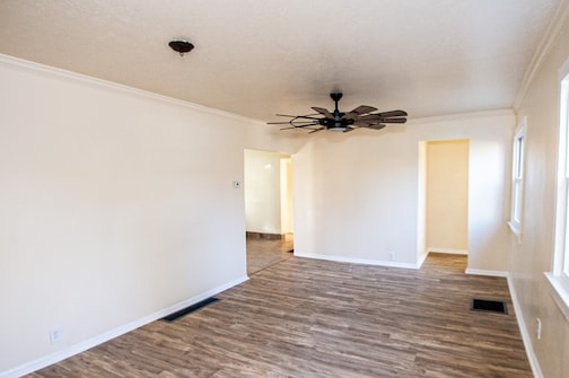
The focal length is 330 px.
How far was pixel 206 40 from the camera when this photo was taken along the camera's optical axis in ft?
7.82

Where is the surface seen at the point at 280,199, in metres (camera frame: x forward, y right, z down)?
(8.82, -0.09, 0.28)

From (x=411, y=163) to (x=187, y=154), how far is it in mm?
3563

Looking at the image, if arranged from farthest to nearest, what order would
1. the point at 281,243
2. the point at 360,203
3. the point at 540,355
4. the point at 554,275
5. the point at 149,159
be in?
the point at 281,243
the point at 360,203
the point at 149,159
the point at 540,355
the point at 554,275

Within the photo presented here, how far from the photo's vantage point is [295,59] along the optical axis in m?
2.75

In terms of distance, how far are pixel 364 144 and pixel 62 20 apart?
4718 mm

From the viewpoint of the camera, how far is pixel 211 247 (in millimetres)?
4621

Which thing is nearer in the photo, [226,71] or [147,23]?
[147,23]

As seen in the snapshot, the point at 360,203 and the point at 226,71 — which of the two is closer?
the point at 226,71

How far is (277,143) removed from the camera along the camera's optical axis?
5.95 m

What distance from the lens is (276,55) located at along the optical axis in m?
2.67

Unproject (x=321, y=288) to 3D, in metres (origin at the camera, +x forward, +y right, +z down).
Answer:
(4.72, 0.53, 1.44)

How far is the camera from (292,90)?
3.67 metres

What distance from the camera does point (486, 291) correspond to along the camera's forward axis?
431 centimetres

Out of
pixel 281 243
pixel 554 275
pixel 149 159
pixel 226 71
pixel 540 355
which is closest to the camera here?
pixel 554 275

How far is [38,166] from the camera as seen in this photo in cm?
289

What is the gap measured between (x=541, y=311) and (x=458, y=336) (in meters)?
0.95

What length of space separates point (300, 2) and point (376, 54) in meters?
0.98

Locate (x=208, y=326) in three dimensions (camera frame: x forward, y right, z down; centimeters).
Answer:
(356, -82, 149)

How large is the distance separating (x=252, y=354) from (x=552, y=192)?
8.67 ft

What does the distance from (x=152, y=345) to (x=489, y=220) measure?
4.92 meters

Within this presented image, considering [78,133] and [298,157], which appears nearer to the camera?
[78,133]

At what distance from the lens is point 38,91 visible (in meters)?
2.89
